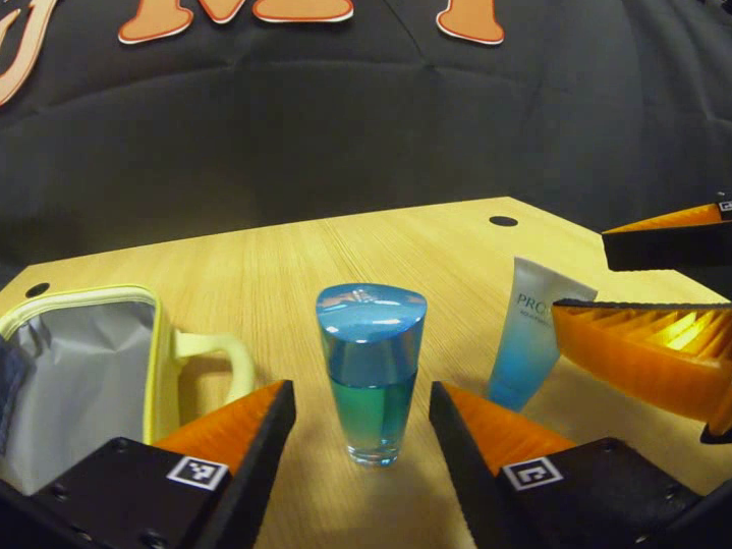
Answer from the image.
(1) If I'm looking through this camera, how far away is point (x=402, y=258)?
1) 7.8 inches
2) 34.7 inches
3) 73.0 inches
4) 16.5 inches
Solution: 4
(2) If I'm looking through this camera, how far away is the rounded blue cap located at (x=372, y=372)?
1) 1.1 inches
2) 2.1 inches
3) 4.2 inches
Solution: 3
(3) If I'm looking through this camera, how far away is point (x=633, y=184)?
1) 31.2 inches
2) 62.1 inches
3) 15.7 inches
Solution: 1
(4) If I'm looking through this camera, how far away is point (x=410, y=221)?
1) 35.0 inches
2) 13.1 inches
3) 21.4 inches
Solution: 3
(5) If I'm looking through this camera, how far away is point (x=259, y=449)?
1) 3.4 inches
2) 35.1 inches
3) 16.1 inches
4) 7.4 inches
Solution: 1
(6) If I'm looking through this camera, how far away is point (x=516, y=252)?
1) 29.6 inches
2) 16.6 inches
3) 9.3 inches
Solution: 2
